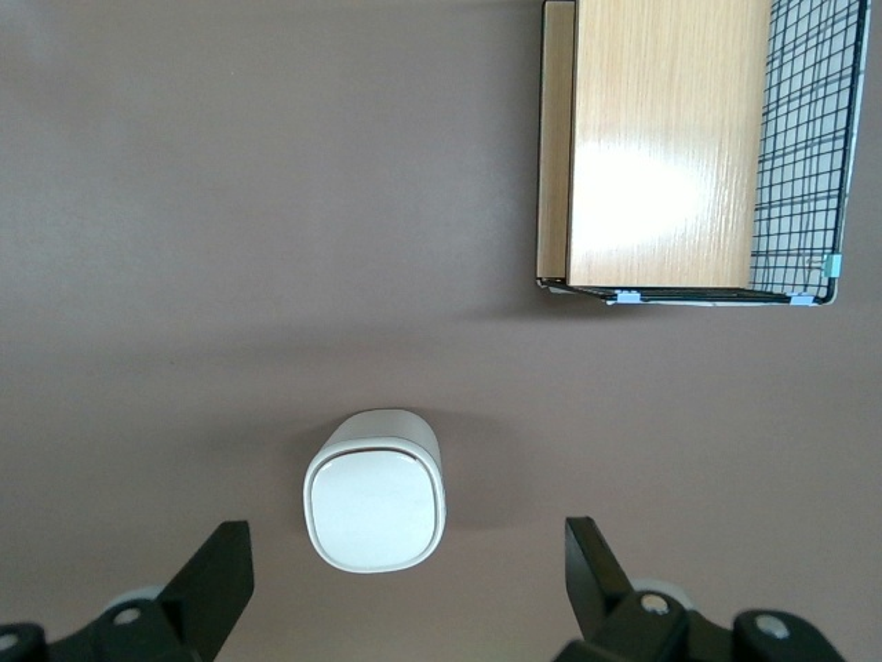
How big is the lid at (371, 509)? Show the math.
True size ≈ 12.5 cm
Opposite edges: (308, 518), (438, 501)
Size in the image = √((438 - 308)² + (518 - 501)²) = 131 px
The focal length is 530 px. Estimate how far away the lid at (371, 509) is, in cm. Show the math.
Distance = focal length × true size / size in the image = 530 × 12.5 / 131 = 50.6 cm
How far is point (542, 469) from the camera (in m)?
0.62
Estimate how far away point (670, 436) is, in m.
0.62
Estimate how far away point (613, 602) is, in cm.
10.3
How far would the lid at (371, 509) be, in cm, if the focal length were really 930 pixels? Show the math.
Distance = focal length × true size / size in the image = 930 × 12.5 / 131 = 88.7 cm
